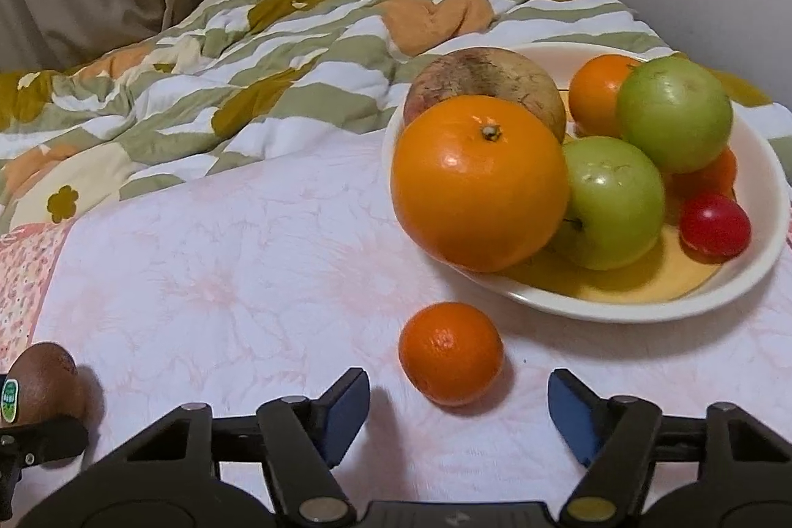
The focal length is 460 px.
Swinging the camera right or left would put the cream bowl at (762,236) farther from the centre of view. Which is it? left
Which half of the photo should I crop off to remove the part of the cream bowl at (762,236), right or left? right
